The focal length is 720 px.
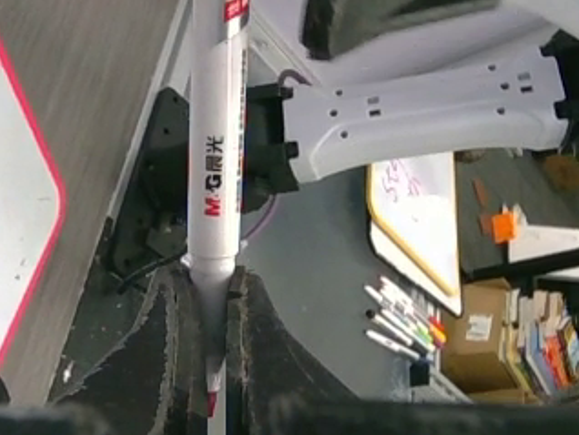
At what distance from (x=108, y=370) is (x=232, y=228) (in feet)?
0.155

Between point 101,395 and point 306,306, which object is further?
point 306,306

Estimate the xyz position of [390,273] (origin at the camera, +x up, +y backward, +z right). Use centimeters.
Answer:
(-7.4, -96.6, 13.2)

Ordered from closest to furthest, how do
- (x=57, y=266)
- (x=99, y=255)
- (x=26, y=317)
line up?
(x=26, y=317), (x=57, y=266), (x=99, y=255)

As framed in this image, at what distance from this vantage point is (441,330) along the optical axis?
1043 mm

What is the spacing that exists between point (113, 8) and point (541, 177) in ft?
15.400

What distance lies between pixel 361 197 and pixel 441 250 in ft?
0.686

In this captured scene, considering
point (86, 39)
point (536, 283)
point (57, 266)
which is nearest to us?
point (57, 266)

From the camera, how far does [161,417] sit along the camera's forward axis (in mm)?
70

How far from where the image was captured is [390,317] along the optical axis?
3.027 feet

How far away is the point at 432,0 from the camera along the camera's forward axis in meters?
0.170

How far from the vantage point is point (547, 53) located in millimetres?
500

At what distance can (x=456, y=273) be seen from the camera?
3.684 ft

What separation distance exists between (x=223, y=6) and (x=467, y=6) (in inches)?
3.22

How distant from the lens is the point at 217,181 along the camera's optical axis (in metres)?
0.126

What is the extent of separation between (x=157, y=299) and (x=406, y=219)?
914 mm

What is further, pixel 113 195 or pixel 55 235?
pixel 113 195

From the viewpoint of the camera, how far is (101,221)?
0.566 m

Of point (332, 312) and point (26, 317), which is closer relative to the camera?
point (26, 317)

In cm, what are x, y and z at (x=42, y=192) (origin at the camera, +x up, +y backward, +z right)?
(1.7, -45.9, -16.3)

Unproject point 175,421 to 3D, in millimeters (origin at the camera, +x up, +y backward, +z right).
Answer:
(-20, -70, -11)

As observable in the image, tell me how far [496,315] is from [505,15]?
80.21 inches

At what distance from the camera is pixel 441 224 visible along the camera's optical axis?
112.3 centimetres
